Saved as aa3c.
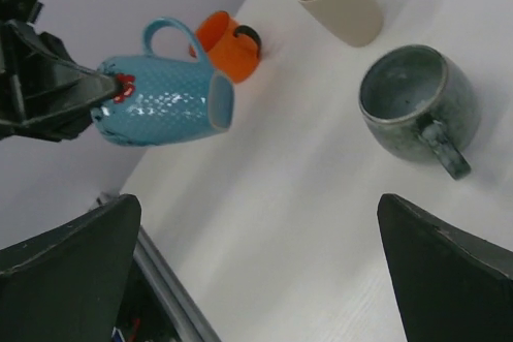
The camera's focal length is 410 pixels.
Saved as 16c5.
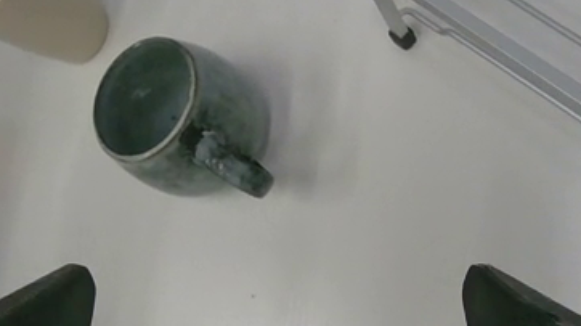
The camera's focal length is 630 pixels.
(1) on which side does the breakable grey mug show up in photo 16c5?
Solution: Left.
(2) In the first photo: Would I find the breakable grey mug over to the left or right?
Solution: Right.
